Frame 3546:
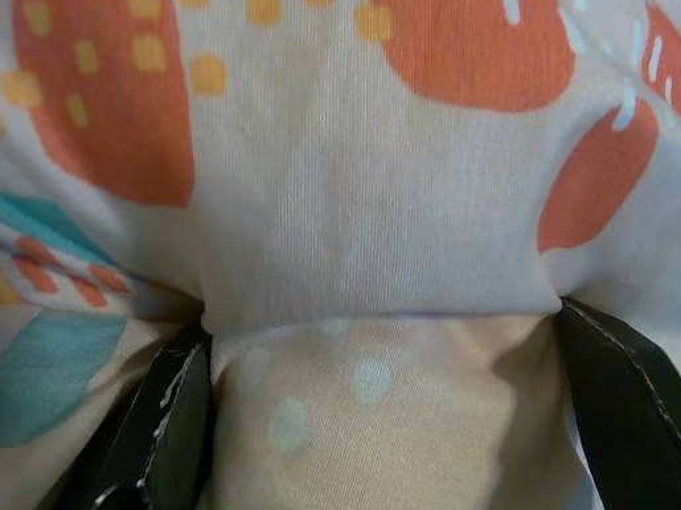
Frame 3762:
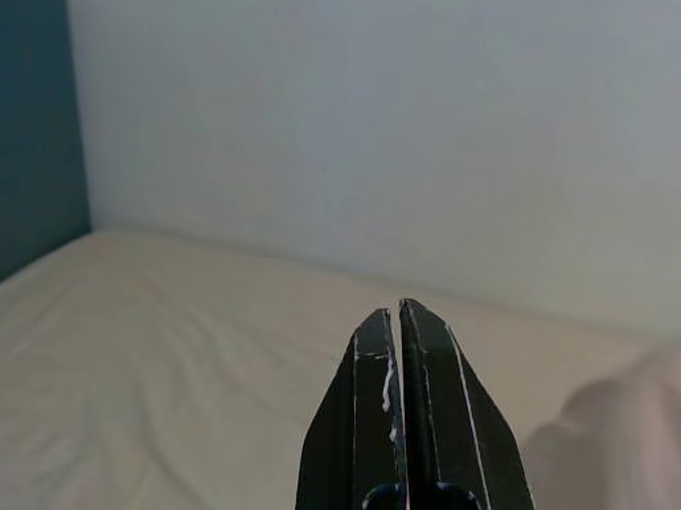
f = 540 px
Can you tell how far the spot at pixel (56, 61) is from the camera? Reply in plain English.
It's about 842 mm away.

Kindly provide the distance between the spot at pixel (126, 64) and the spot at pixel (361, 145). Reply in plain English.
About 412 mm apart.

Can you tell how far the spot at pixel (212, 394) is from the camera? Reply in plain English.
About 711 mm.

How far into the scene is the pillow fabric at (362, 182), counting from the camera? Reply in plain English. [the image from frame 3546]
71 mm or so.

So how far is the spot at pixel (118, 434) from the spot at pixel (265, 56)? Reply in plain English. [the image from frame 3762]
It's about 576 mm.

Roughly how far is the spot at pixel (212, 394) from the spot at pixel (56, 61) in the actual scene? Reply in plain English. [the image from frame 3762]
Somewhere around 572 mm.

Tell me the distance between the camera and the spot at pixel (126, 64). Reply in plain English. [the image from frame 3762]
Somewhere near 889 mm.

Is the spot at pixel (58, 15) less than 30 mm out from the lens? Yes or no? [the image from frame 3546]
No.

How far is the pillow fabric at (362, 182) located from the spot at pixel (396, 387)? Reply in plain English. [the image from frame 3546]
About 36 mm apart.

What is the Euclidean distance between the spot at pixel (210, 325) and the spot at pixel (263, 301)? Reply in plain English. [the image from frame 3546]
Looks like 15 mm.

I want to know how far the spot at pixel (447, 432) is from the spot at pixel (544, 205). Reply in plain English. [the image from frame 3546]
~41 mm

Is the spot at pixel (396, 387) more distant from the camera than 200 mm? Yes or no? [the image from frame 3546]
No.

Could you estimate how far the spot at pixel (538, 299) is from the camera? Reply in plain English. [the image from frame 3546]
That's 98 mm.

